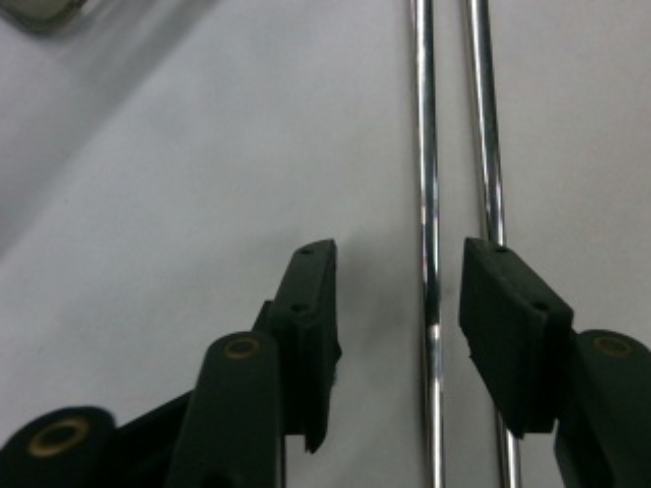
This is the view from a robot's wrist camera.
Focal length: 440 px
For the log: distance between the point at 102,322 and the point at 552,70 in centimeters? Use a full sentence.
As the crow flies, the point at 102,322 to the point at 552,70 is 14.1 centimetres.
In this picture, how far from the camera is the point at 420,226 in centimeters? Use a full sentence.
Measured from the camera, the point at 420,226 is 12.0 centimetres away.
How far is the point at 552,70 from me, looking through this camera in centimeters? Use a full sentence.
The estimated depth of the point at 552,70 from the camera is 12.0 centimetres.
I'm checking: the point at 102,322 further than 6 centimetres from the camera? Reply YES or NO.
YES.
Range to the point at 497,434 in centimeters? Use a full sentence.
Relative to the camera, the point at 497,434 sits at a depth of 11.8 centimetres.
What is the distance between the camera and the point at 41,240 in centimeters? Tell me briefly.
The camera depth at the point at 41,240 is 12.1 centimetres.
